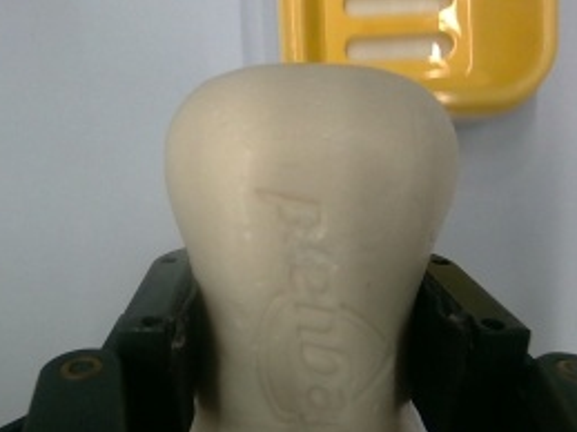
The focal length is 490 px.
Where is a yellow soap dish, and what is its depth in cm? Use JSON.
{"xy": [468, 45], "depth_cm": 18.8}
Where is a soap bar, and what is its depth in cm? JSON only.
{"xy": [313, 150], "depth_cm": 6.3}
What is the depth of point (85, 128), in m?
0.202
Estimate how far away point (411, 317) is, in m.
0.082
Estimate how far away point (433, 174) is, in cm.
6.8
